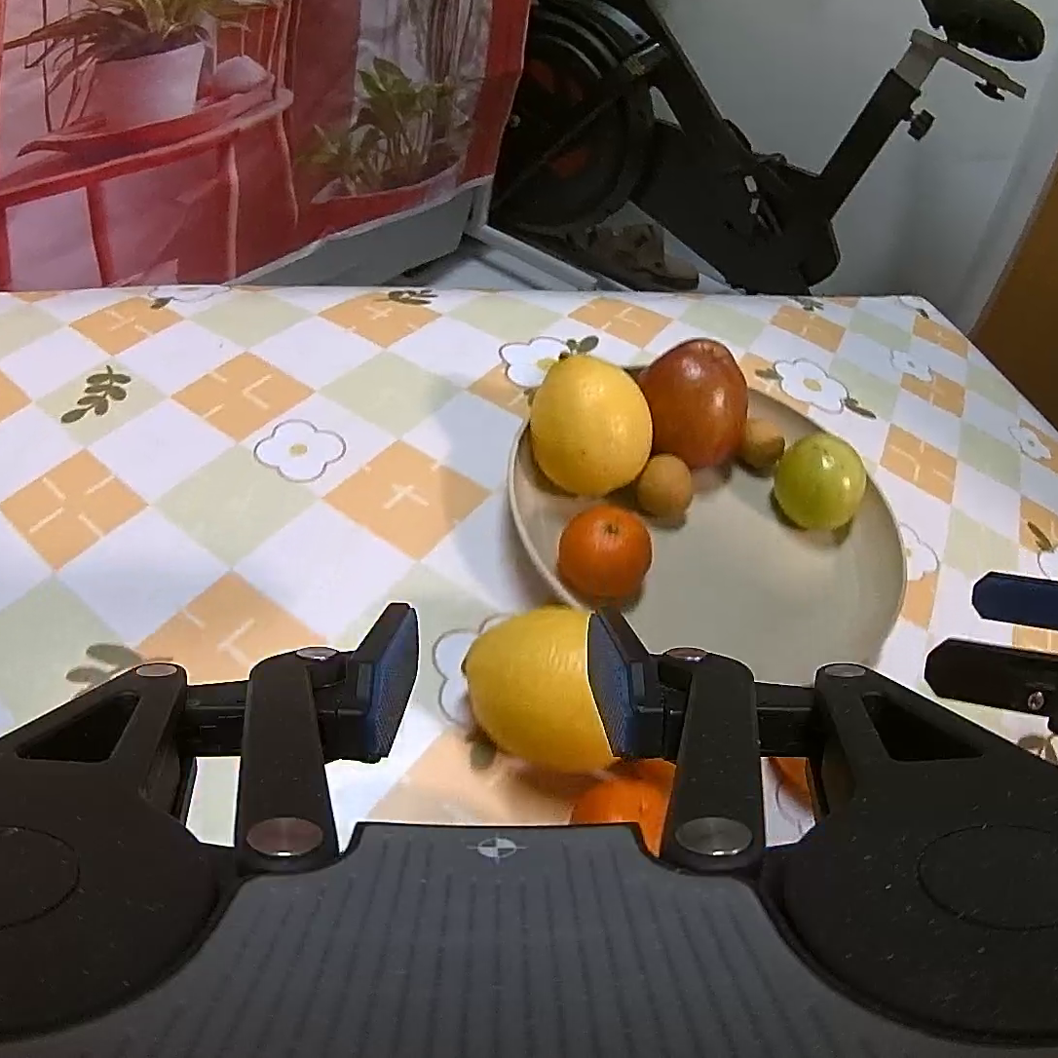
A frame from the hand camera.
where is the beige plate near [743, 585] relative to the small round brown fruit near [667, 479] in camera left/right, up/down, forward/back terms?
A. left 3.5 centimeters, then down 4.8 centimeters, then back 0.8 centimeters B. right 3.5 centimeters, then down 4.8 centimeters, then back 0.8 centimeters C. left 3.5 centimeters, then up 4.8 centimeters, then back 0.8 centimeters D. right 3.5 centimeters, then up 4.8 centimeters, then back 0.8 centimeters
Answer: B
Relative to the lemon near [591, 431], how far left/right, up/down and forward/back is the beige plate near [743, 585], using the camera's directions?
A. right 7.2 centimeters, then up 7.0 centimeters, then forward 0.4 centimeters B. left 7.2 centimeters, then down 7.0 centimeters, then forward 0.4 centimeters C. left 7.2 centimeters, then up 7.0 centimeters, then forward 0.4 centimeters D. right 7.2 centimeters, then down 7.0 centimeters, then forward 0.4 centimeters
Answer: D
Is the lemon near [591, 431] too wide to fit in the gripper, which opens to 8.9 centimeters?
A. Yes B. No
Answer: B
